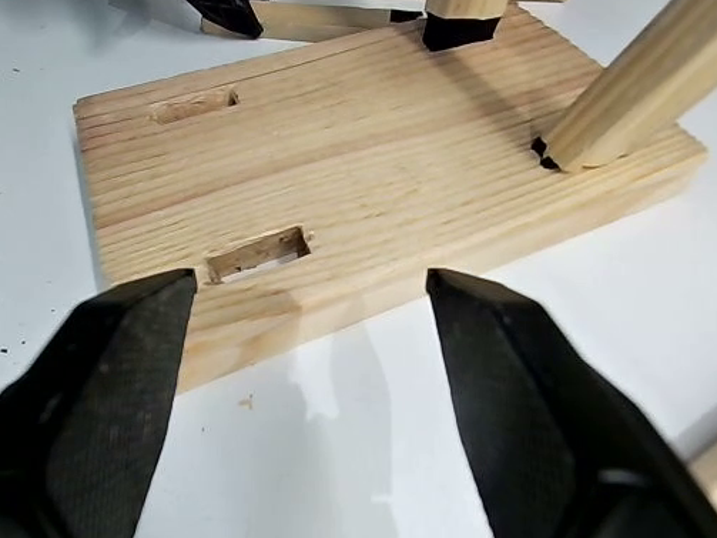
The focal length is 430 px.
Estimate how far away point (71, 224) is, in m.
0.18
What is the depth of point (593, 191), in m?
0.16
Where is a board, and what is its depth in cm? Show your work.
Position in the image: (367, 157)
Endpoints: (100, 258), (593, 62)
Apparent size = √((593 - 100)² + (258 - 62)²) = 531 px
Real size ≈ 22.2 cm
Distance from the camera = focal length · real size / apparent size = 430 · 22.2 / 531 = 18.0 cm
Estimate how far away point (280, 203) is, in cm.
15.6
